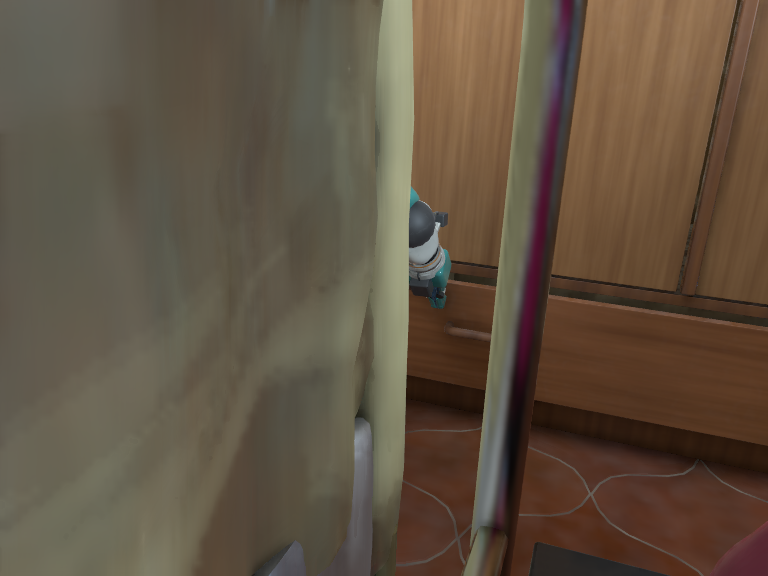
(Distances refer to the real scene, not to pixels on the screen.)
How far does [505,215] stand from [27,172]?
0.602 feet

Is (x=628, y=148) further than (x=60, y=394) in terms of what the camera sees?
Yes

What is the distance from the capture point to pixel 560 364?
116.0cm

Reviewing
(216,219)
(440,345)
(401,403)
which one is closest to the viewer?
(216,219)

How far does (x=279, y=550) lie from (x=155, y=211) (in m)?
0.170

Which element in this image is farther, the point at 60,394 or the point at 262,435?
the point at 262,435

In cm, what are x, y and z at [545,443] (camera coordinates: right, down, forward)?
(30.3, 29.2, 122.7)

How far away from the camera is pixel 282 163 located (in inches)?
8.02

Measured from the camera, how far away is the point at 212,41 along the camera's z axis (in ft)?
0.463

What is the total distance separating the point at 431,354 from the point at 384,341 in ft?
2.930

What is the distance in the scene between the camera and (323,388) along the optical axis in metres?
0.252

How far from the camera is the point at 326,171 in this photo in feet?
0.729

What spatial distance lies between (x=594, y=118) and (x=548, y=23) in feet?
2.949

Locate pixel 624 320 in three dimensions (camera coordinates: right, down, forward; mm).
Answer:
(404, 55, 1098)

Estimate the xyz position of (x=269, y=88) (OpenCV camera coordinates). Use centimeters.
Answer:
(-3.3, -5.8, 19.1)

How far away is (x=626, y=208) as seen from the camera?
3.556 feet

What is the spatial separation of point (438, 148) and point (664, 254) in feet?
1.384

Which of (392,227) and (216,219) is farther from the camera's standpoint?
(392,227)

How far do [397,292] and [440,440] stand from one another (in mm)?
917

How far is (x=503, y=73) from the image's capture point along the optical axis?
3.541 feet

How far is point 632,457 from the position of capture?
1196mm

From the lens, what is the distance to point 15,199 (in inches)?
4.37

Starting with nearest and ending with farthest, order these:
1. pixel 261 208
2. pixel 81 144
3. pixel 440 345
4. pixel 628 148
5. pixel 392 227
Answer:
pixel 81 144 < pixel 261 208 < pixel 392 227 < pixel 628 148 < pixel 440 345
